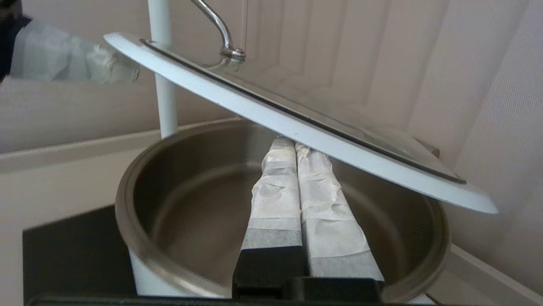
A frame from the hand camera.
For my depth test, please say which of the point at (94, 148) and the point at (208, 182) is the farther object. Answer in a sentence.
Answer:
Of the pair the point at (94, 148) and the point at (208, 182), the one farther out is the point at (94, 148).
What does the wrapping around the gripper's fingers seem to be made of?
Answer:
Pale paper-like tape
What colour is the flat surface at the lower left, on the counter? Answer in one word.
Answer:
Black
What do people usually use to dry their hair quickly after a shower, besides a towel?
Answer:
A hair dryer
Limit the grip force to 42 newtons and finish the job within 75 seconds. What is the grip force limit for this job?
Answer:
42 newtons
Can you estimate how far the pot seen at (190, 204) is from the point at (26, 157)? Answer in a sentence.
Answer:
The Euclidean distance from the point at (26, 157) to the pot seen at (190, 204) measures 30.9 centimeters.
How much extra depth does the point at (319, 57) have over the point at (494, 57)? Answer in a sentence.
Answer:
The depth of the point at (319, 57) minus the depth of the point at (494, 57) comes out to 20.6 centimeters.
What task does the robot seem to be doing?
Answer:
Moving a lid over a pot
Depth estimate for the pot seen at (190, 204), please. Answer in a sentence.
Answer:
From the lens, the pot seen at (190, 204) is about 37.8 centimeters away.
